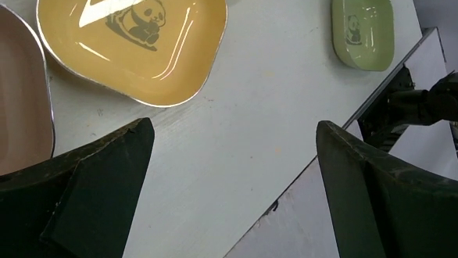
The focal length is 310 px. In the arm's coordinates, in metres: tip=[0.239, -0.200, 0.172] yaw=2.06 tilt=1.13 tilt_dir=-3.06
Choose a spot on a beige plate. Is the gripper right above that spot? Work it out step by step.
Beige plate: at (26, 127)
Where the gripper would land: (125, 123)
Gap right in the picture ≈ -0.073 m
Gap up in the picture ≈ -0.002 m
Picture right, in the arm's axes = (cos(yaw), sin(yaw)) = (cos(2.06), sin(2.06)) = (-0.470, 0.883)
Picture up, in the arm's axes = (-sin(yaw), cos(yaw)) = (-0.883, -0.470)
Move = gap right × picture right + gap up × picture up = -0.073 × (-0.470, 0.883) + (-0.002) × (-0.883, -0.470) = (0.036, -0.064) m
Target = tip + move = (0.239, -0.200) + (0.036, -0.064) = (0.275, -0.264) m
Length of the move = √(0.036² + (-0.064)²) = 0.073 m
Lined up (within 0.02 m)? 0.073 ≥ 0.02, so no
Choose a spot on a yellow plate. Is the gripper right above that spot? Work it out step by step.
Yellow plate: at (133, 10)
Where the gripper would land: (125, 123)
Gap right in the picture ≈ 0.001 m
Gap up in the picture ≈ 0.102 m
Picture right, in the arm's axes = (cos(yaw), sin(yaw)) = (cos(2.06), sin(2.06)) = (-0.470, 0.883)
Picture up, in the arm's axes = (-sin(yaw), cos(yaw)) = (-0.883, -0.470)
Move = gap right × picture right + gap up × picture up = 0.001 × (-0.470, 0.883) + 0.102 × (-0.883, -0.470) = (-0.091, -0.047) m
Target = tip + move = (0.239, -0.200) + (-0.091, -0.047) = (0.148, -0.247) m
Length of the move = √((-0.091)² + (-0.047)²) = 0.102 m
Lined up (within 0.02 m)? 0.102 ≥ 0.02, so no
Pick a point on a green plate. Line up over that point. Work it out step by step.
Green plate: at (362, 7)
Where the gripper would land: (125, 123)
Gap right in the picture ≈ 0.374 m
Gap up in the picture ≈ 0.190 m
Picture right, in the arm's axes = (cos(yaw), sin(yaw)) = (cos(2.06), sin(2.06)) = (-0.470, 0.883)
Picture up, in the arm's axes = (-sin(yaw), cos(yaw)) = (-0.883, -0.470)
Move = gap right × picture right + gap up × picture up = 0.374 × (-0.470, 0.883) + 0.190 × (-0.883, -0.470) = (-0.344, 0.241) m
Target = tip + move = (0.239, -0.200) + (-0.344, 0.241) = (-0.105, 0.041) m
Length of the move = √((-0.344)² + 0.241²) = 0.420 m
Lined up before moving (within 0.02 m)? 0.420 ≥ 0.02, so no
